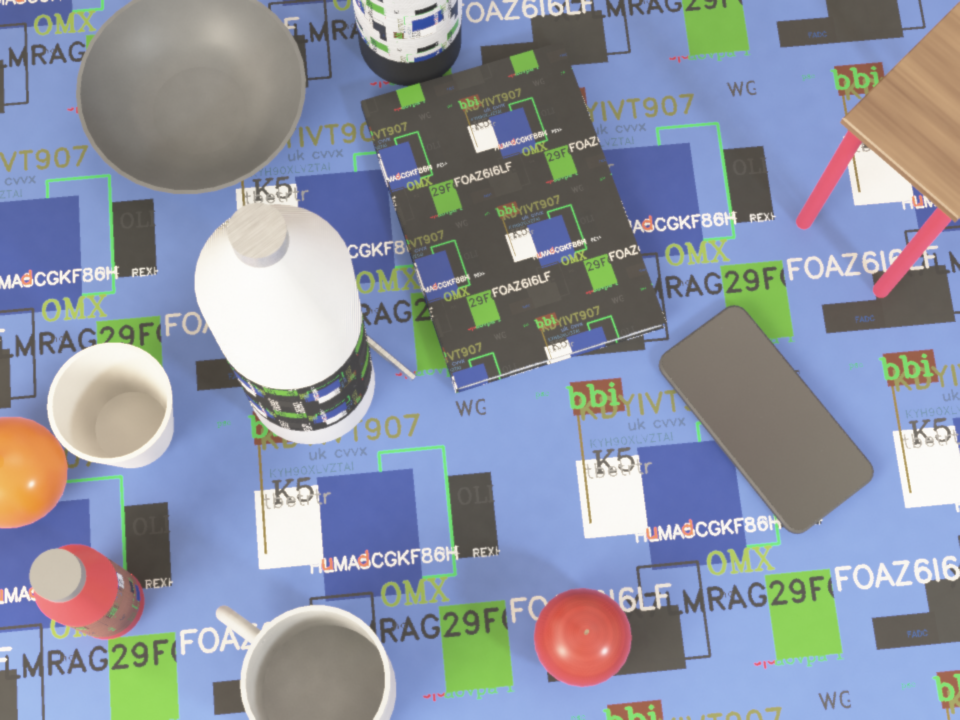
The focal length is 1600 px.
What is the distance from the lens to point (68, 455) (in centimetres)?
109.9

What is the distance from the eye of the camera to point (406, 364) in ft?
3.669

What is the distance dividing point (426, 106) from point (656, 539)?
350 mm

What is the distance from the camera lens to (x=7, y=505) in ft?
3.382

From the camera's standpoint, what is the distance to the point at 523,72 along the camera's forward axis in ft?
3.814

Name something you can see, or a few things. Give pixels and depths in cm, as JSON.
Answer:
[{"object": "book", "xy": [511, 217], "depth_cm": 113.3}, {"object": "mug", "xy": [313, 667], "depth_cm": 105.9}]

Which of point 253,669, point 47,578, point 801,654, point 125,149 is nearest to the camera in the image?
point 47,578

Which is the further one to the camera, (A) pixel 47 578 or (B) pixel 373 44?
(B) pixel 373 44

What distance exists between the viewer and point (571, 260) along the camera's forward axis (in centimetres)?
112.5

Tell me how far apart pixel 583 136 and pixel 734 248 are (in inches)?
5.30

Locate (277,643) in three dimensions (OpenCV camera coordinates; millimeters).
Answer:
(-132, 184, 1041)

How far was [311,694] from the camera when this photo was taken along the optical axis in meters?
1.055

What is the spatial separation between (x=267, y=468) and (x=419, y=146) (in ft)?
0.833

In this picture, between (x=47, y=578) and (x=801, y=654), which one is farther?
(x=801, y=654)

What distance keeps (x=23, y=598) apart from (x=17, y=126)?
1.123 feet

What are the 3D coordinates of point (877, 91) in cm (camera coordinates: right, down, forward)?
(24.0, -16.2, 96.7)

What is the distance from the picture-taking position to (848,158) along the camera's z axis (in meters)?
1.020

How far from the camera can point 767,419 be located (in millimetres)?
1103
